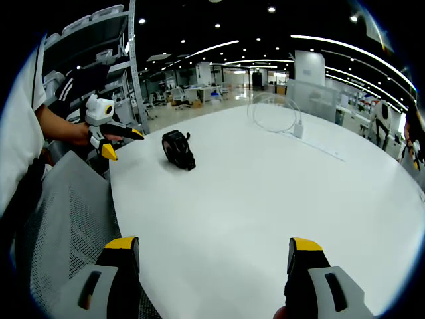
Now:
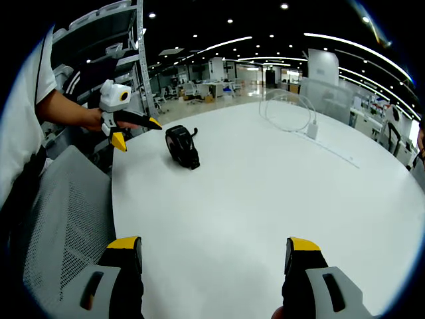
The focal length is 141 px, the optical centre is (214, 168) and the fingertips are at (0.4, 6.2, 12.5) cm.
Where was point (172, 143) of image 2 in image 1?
[169, 146]
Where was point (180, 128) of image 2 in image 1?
[176, 133]
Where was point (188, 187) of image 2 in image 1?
[184, 188]
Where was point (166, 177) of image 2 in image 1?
[162, 180]
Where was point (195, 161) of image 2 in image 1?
[191, 163]
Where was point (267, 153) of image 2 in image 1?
[257, 153]
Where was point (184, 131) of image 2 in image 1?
[180, 135]
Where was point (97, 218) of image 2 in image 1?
[100, 221]
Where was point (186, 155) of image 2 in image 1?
[182, 158]
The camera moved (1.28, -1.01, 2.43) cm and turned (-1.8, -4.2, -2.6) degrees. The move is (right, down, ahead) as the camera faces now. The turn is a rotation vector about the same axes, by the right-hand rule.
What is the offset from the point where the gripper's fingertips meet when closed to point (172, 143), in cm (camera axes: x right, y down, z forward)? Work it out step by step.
Match in image 1: (169, 146)
Lens distortion: small
Without the rotation = (169, 146) rotated by (1.8, 4.2, 2.6) degrees = (181, 140)
Shift in x = 181 - 172 = 9 px, too small to triangulate
Depth ≈ 31.3 cm
Right of the camera ≈ -9.6 cm
Down from the camera ≈ -6.0 cm
From the fingertips = (right, down, depth) - fingertips = (-9.6, -6.0, 31.3) - (0.4, 6.2, 12.5) = (-10.0, -12.2, 18.8) cm
Would closing now pinch that exact spot? no
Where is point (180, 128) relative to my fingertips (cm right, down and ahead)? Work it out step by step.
Match in image 1: (176, 133)
Lens distortion: small
Without the rotation = (176, 133) rotated by (1.8, 4.2, 2.6) degrees = (188, 127)
Shift in x = 188 - 180 = 8 px, too small to triangulate
Depth ≈ 30.4 cm
Right of the camera ≈ -7.6 cm
Down from the camera ≈ -9.1 cm
From the fingertips = (right, down, depth) - fingertips = (-7.6, -9.1, 30.4) - (0.4, 6.2, 12.5) = (-8.0, -15.3, 17.9) cm
Would closing now pinch that exact spot? no
